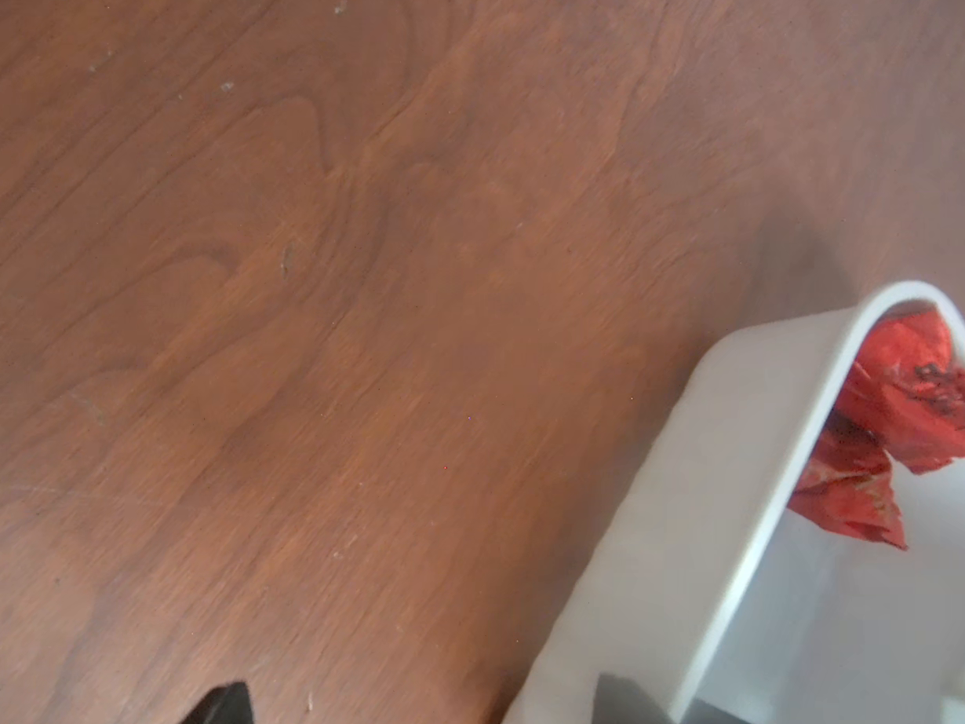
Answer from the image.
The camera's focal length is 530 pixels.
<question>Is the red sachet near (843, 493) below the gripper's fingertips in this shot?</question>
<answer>No.</answer>
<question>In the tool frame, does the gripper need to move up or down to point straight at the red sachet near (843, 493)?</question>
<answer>Move the gripper down.</answer>
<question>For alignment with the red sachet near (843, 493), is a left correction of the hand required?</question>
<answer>no</answer>
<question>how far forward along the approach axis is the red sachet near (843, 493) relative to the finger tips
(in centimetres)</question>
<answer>About 12.2 centimeters along the axis.</answer>
